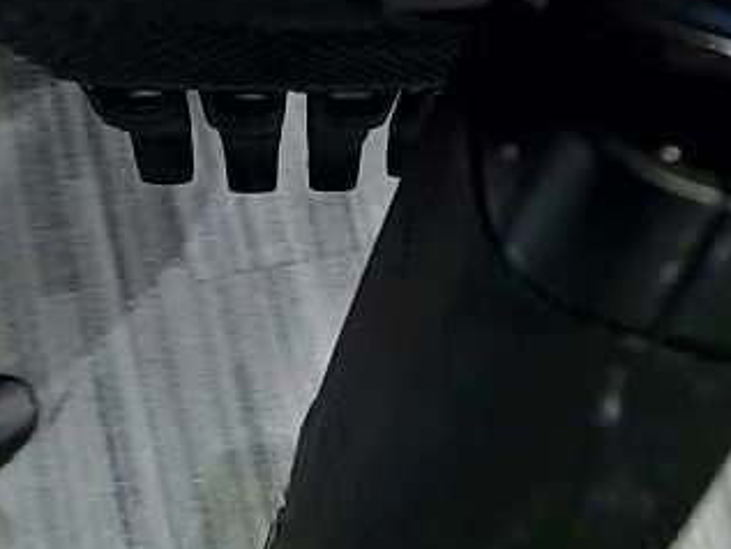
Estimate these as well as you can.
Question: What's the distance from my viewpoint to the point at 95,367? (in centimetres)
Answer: 61.0 cm

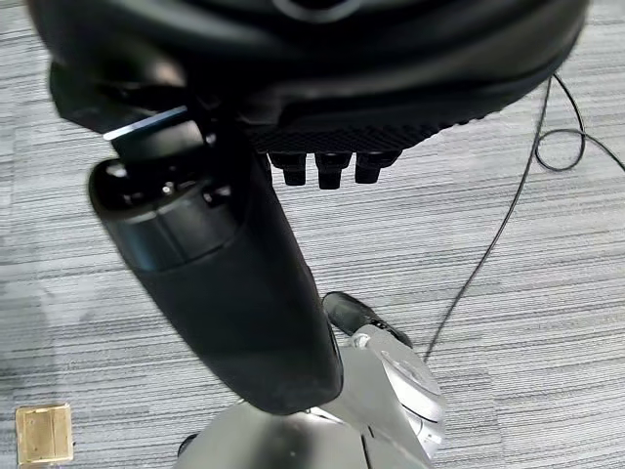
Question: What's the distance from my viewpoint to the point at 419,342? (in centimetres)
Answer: 61.0 cm

